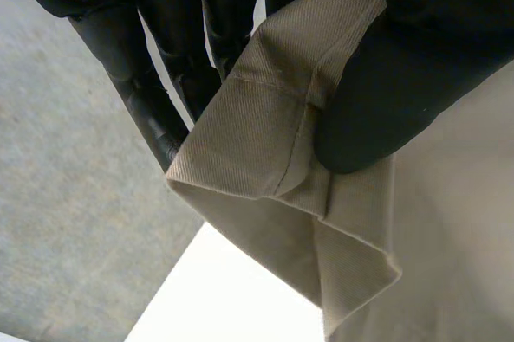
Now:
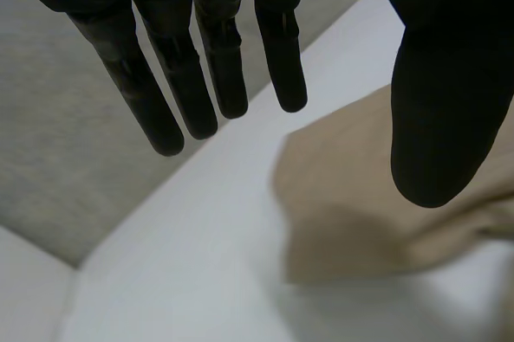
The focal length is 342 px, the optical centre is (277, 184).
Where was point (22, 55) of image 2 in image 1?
[25, 174]
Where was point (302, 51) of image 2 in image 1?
hidden
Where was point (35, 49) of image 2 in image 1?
[36, 165]
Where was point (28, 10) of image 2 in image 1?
[24, 133]
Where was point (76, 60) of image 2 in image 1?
[75, 165]
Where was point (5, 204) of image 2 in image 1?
[30, 319]
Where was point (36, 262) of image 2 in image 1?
out of view
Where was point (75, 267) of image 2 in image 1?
out of view
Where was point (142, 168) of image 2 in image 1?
[155, 250]
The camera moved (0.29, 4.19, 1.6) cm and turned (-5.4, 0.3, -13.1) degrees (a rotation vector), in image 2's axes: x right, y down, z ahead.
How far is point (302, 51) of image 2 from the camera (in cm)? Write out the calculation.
Match in image 1: hidden, so can't triangulate
Depth ≈ 73.6 cm
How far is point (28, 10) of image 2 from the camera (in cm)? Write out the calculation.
Match in image 1: (24, 133)
Lens distortion: small
Without the rotation = (24, 133) rotated by (5.4, -0.3, 13.1) degrees = (37, 41)
Parallax in y = 41 - 10 = 31 px
Pixels from centre = 41 - 184 = -143 px
Depth = (focal length * move down - pixels from centre * move ahead) / parallax = (342 * 4.19 - (-143) * 1.6) / 31 = (1432.98 - (-228.8)) / 31 = 1661.78 / 31 = 53.6 cm
